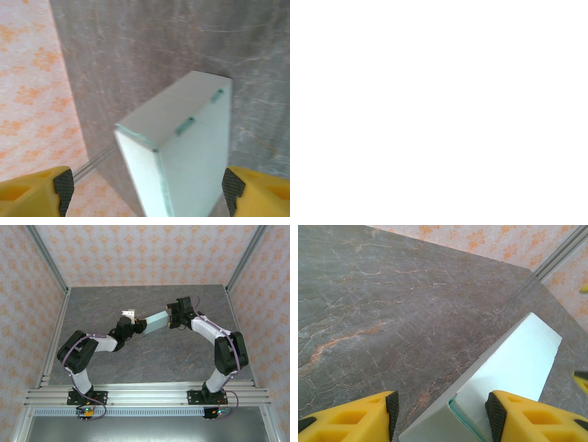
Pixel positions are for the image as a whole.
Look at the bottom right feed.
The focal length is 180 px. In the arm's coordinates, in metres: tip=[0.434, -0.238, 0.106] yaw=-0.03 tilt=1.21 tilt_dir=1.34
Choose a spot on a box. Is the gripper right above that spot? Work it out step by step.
Box: at (516, 360)
Spot straight below the gripper: (443, 399)
Offset right in the image ≈ 0.055 m
Offset up in the image ≈ 0.035 m
Image right, in the arm's axes = (cos(yaw), sin(yaw)) = (cos(-0.03), sin(-0.03)) = (1.000, -0.030)
Image up, in the arm's axes = (-sin(yaw), cos(yaw)) = (0.030, 1.000)
Move = offset right · image right + offset up · image up = 0.055 · (1.000, -0.030) + 0.035 · (0.030, 1.000) = (0.056, 0.033) m
Target = tip + move = (0.434, -0.238) + (0.056, 0.033) = (0.490, -0.205) m
Length of the move = √(0.056² + 0.033²) = 0.065 m
Lined up (within 0.02 m)? 0.065 ≥ 0.02, so no
